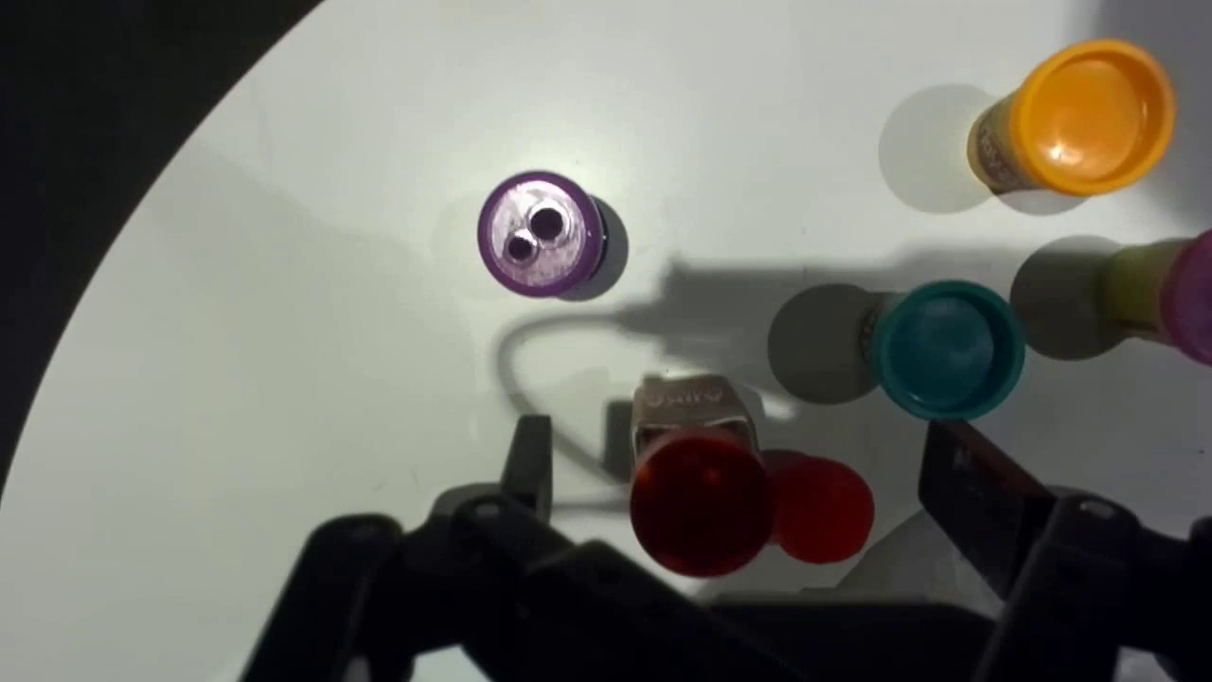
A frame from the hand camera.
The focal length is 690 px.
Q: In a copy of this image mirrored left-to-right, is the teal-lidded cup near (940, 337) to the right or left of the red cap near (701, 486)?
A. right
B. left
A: B
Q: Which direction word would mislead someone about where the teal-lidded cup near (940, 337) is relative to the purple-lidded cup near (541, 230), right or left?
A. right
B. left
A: B
